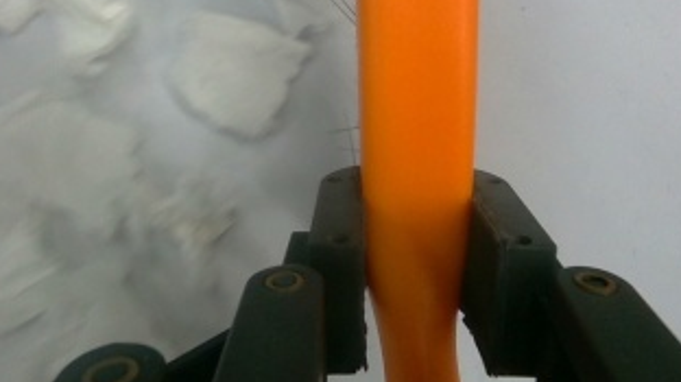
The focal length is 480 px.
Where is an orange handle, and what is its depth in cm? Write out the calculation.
Position in the image: (415, 60)
Endpoints: (361, 181), (472, 181)
Size in the image = 472 - 361 = 111 px
Real size: about 2.1 cm
Depth = focal length * real size / size in the image = 480 * 2.1 / 111 = 9.1 cm
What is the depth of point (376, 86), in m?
0.085
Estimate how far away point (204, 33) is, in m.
0.184
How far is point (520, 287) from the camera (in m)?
0.076
